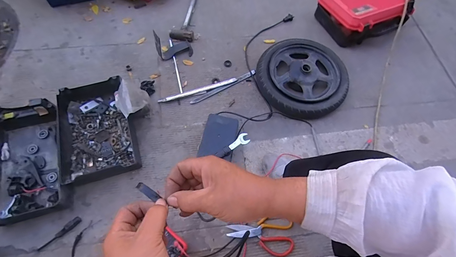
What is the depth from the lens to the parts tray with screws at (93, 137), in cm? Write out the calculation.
Opposite edges: (98, 81), (98, 179)
Real span parallel to the image plane: about 32.7 cm
Span in pixels = 179 - 81 = 98 px
Focal length: about 240 px
Depth = focal length * real span / span in pixels = 240 * 32.7 / 98 = 80.1 cm
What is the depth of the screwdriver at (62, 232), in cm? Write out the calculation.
Opposite edges: (39, 251), (79, 216)
Real span parallel to the image plane: about 15.3 cm
Span in pixels = sqrt((79 - 39)^2 + (251 - 216)^2) = 53 px
Depth = focal length * real span / span in pixels = 240 * 15.3 / 53 = 69.3 cm
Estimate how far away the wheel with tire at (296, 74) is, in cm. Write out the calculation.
Opposite edges: (255, 78), (348, 78)
Real span parallel to the image plane: about 36.1 cm
Span in pixels = 348 - 255 = 93 px
Depth = focal length * real span / span in pixels = 240 * 36.1 / 93 = 93.2 cm
